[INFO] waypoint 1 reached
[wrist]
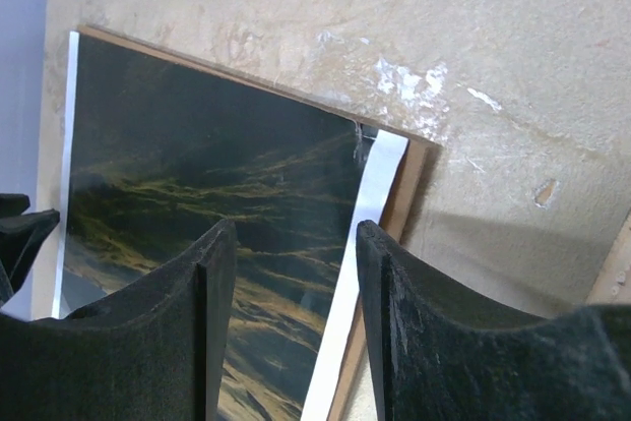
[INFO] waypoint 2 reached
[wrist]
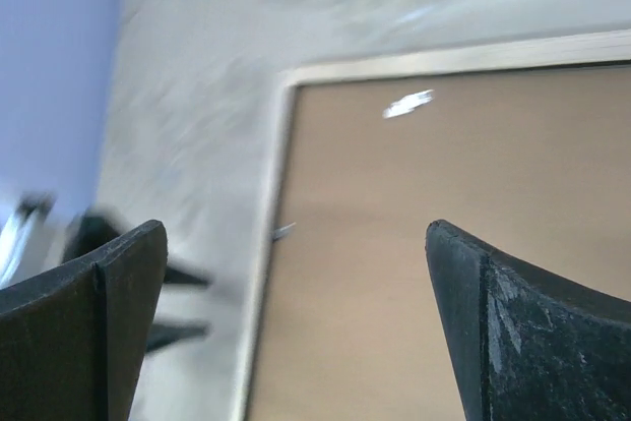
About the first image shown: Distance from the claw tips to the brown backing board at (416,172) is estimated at 4.7 cm.
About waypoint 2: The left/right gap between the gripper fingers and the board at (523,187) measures 12.6 cm right.
